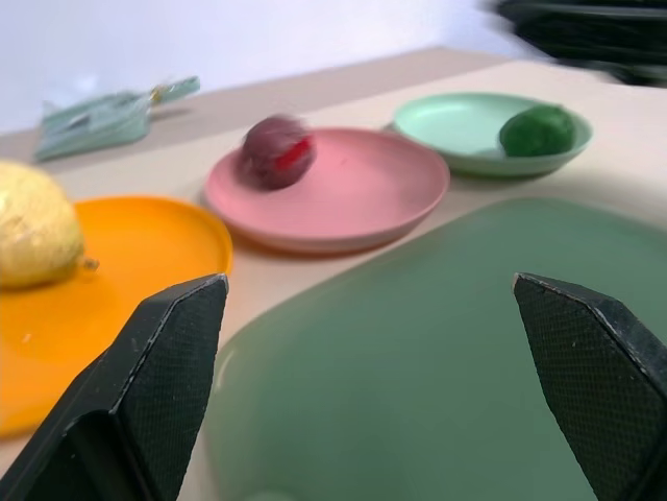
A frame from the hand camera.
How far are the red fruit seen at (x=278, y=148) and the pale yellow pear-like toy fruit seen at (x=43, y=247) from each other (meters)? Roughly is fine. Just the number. 0.18
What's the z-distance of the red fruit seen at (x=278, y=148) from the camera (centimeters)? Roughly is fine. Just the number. 34
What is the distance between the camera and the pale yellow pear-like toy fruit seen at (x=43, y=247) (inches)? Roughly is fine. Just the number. 9
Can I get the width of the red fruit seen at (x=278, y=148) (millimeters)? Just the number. 63
